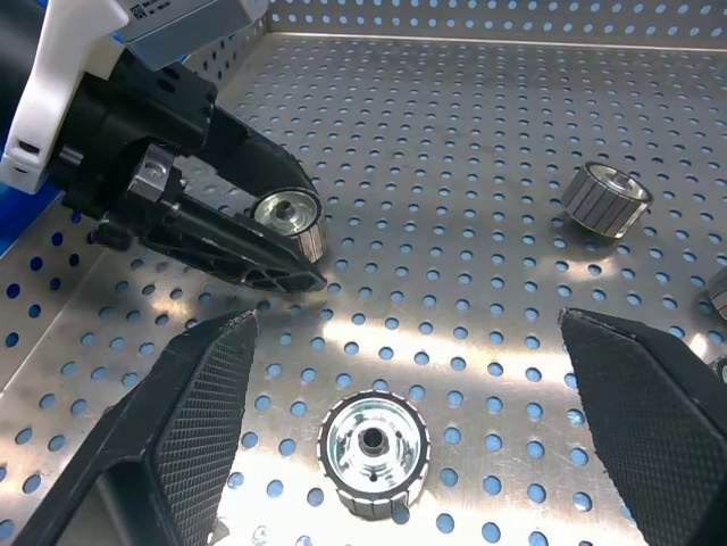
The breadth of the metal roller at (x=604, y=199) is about 36 mm.
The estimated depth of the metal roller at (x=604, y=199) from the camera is 221 mm.
